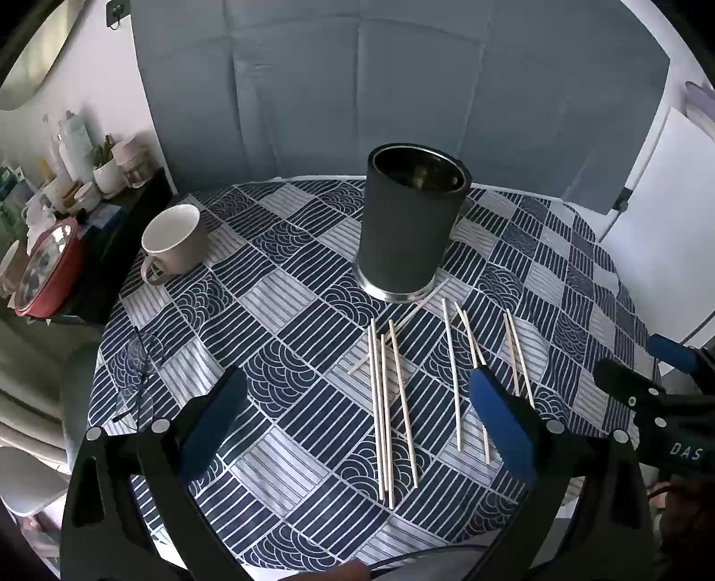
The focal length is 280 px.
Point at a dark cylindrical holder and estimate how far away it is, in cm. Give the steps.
Position in the image: (403, 255)
Edge pixels: (362, 217), (450, 229)
Size in the image = √((450 − 362)² + (229 − 217)²) = 89 px
Actual size ≈ 9.5 cm
Distance = focal length × actual size ÷ size in the image = 280 × 9.5 ÷ 89 = 29.9 cm
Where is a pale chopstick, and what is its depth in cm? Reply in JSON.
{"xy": [403, 396], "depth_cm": 27.7}
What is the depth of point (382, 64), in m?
0.324
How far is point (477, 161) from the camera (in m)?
0.481
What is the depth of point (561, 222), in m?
0.508
